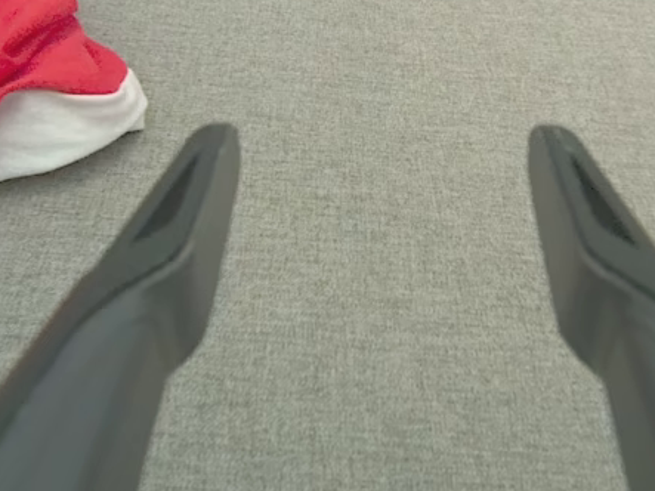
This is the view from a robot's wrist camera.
Distance from camera: which is greater, point (184, 434) or point (630, 337)?
Point (184, 434)
Give the range difference of point (311, 59) relative to point (246, 253). Answer in millimetres.
59mm
Is point (351, 367) less than 440mm out from the lens? (yes/no)
Yes
How far is point (432, 280) from me, looking through this camera? Answer in millimetres.
213mm
How much distance separates the camera from point (284, 377)? Answer in millimetres.
193mm
How far is point (284, 377) away from point (311, 59)? Answer in millimetres.
131mm
